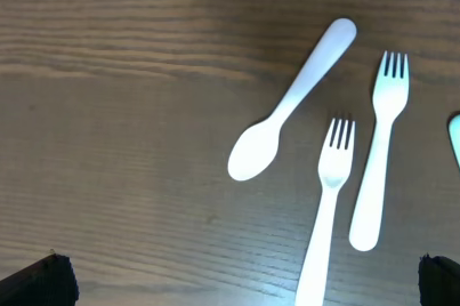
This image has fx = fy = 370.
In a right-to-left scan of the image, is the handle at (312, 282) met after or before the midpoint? before
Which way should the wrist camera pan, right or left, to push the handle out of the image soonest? left
